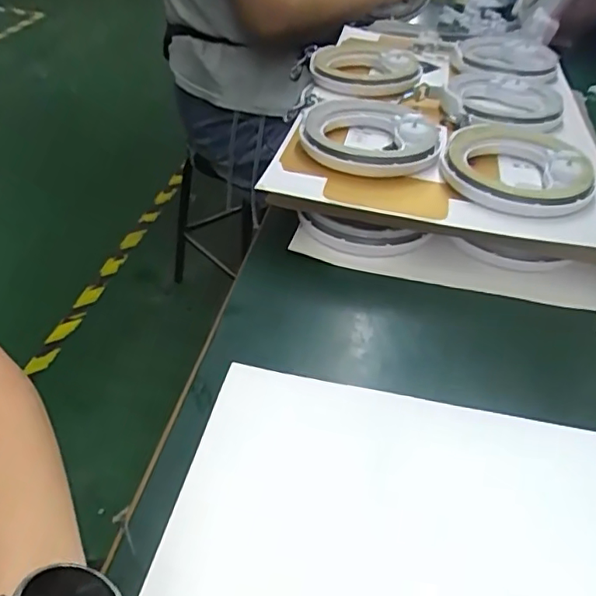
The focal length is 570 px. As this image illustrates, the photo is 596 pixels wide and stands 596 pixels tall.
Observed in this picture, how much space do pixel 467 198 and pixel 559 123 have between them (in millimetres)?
202

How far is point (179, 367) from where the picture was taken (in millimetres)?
1389

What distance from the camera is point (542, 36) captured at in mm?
889

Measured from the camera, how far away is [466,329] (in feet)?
1.453

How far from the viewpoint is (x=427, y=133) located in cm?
54.3

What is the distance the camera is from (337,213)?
0.490 meters

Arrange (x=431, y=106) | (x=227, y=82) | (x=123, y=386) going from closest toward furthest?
(x=431, y=106) → (x=227, y=82) → (x=123, y=386)

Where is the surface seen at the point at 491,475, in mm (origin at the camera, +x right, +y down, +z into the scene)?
(134, 123, 390)

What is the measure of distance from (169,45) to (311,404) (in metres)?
0.992

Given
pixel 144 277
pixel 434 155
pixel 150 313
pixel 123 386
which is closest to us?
pixel 434 155

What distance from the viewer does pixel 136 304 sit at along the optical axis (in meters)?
1.618

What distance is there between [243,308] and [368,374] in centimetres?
11.4

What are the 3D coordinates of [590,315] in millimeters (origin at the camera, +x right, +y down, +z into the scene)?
(237, 15, 458)

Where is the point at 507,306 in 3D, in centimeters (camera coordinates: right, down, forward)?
(17.3, 0.7, 46.6)

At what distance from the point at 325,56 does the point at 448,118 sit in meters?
0.199

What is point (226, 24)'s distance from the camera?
3.302ft

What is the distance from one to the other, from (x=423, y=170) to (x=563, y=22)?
0.659 meters

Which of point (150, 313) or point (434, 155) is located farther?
point (150, 313)

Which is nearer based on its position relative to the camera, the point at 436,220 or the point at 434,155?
the point at 436,220

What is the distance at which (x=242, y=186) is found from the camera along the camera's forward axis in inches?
47.62

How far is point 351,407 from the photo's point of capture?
0.396 m

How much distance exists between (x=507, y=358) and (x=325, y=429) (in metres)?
0.142

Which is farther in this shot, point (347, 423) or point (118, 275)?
point (118, 275)
